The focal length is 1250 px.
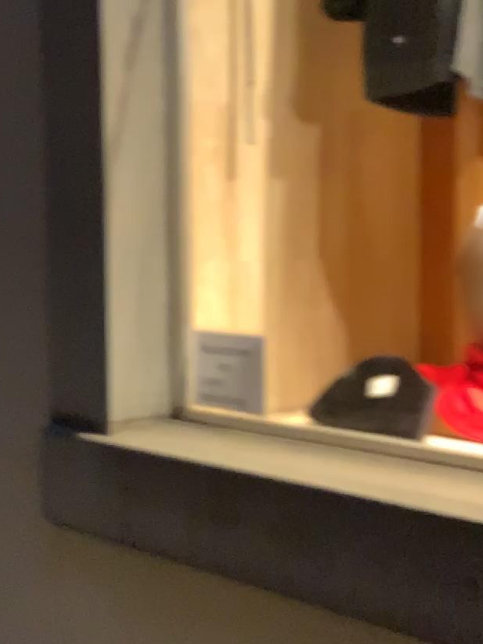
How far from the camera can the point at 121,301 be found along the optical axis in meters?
2.18

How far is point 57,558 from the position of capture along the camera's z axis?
7.69ft

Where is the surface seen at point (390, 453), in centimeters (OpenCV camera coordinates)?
(22, 19, 185)

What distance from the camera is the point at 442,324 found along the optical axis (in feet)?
8.32

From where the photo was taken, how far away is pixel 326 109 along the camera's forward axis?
2593mm

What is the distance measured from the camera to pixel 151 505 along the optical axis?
2083 mm

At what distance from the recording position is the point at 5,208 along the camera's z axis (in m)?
2.39

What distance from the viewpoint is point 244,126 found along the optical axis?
2434 mm

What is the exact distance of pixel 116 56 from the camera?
6.92 ft

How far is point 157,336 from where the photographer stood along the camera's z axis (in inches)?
88.6

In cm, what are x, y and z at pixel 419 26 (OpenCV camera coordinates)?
(30, -51, 218)

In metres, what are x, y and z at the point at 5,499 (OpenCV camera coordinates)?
(-0.47, 0.35, 2.47)
